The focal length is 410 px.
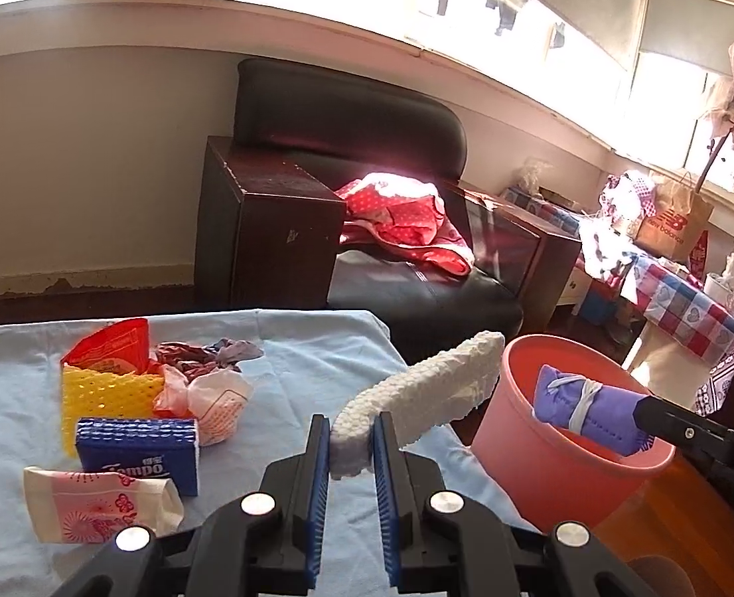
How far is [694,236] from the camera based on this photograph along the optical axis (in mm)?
1446

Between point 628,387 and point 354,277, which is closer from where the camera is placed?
point 628,387

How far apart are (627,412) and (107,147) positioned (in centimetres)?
133.2

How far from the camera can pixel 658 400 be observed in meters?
0.172

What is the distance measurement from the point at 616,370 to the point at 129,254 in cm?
138.1

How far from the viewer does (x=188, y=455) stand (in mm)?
202

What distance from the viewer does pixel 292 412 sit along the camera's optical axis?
0.318 m

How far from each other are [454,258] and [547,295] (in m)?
0.286

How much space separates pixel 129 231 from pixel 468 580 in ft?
4.604

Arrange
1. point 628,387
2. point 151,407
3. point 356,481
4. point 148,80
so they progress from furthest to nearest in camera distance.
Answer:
1. point 148,80
2. point 628,387
3. point 356,481
4. point 151,407

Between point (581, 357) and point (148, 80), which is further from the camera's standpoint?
point (148, 80)

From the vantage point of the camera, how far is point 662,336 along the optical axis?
1.289 m

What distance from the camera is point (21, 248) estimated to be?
98.4 cm

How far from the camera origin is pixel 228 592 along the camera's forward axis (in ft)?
0.163

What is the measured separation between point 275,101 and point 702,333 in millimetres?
1605

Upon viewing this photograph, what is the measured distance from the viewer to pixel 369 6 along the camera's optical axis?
3.953 ft

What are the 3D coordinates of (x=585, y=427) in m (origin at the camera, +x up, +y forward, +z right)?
(-0.077, 0.216, 0.134)

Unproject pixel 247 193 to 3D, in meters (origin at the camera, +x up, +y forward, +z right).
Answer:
(0.164, 0.602, -0.184)

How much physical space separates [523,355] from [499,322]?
54.0 centimetres

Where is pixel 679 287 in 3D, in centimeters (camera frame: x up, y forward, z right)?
(6.3, 119.2, 115.6)

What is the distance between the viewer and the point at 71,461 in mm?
207

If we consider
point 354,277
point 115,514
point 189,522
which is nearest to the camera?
point 115,514

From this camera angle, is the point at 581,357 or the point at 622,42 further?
the point at 622,42
